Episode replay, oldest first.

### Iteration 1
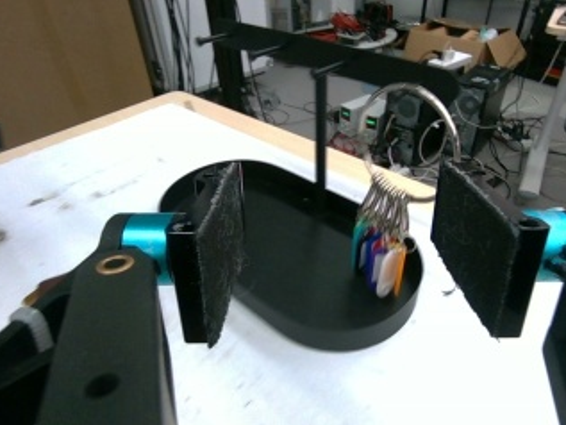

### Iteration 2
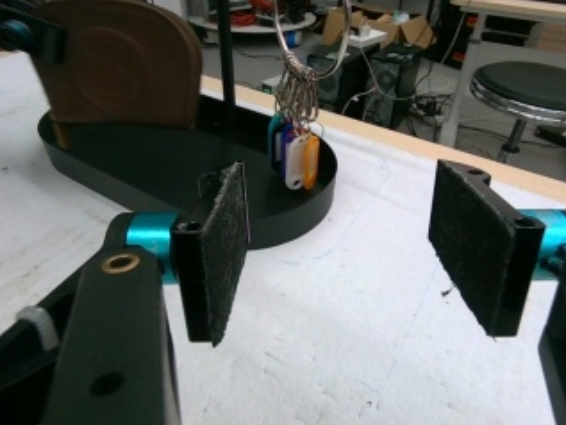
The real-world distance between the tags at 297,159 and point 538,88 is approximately 0.86m.
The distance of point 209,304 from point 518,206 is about 0.33m.
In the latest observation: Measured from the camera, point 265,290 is 0.26m away.
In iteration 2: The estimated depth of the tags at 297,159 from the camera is 0.31m.
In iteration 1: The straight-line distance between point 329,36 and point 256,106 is 0.88m.
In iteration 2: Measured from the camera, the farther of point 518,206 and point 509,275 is point 518,206.
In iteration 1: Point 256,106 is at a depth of 2.29m.
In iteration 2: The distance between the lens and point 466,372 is 0.21m.
